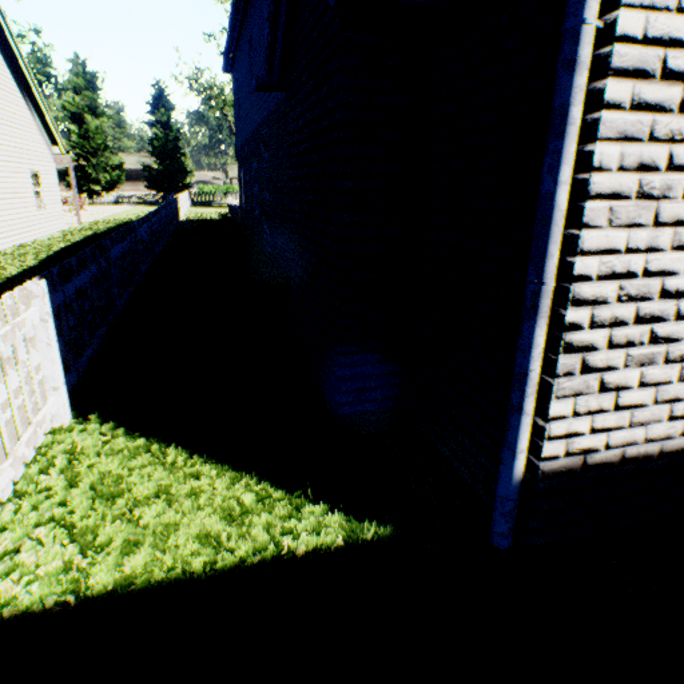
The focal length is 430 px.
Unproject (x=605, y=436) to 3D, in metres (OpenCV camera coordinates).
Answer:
(1.37, 0.48, 2.38)

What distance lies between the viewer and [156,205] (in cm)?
4163

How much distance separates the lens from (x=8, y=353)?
2845 millimetres

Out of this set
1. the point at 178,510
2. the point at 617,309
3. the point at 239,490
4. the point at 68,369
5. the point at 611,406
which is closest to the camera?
the point at 617,309

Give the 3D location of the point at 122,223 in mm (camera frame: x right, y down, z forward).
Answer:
(-10841, -5834, 19954)

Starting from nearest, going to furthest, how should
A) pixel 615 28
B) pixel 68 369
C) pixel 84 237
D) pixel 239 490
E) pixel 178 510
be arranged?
pixel 615 28 < pixel 178 510 < pixel 239 490 < pixel 68 369 < pixel 84 237

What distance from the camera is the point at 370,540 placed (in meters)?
2.75

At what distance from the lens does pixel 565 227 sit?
6.45 ft

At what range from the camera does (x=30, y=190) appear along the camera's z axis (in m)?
14.5

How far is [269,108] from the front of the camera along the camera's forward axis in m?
9.39

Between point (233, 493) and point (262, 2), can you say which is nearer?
point (233, 493)

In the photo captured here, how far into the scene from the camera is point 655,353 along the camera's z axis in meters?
2.28

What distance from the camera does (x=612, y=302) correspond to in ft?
6.83

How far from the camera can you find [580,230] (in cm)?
189

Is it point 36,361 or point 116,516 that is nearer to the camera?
point 116,516

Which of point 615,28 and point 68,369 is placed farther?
point 68,369

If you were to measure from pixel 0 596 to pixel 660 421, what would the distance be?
3.72 m

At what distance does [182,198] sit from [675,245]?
28.9 m

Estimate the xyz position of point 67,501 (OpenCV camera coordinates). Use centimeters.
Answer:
(-186, 107, 283)

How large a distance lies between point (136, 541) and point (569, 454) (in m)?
2.52

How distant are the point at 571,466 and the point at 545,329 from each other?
31.8 inches

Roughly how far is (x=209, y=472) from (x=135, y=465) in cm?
56

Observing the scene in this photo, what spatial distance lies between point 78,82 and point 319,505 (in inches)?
1925
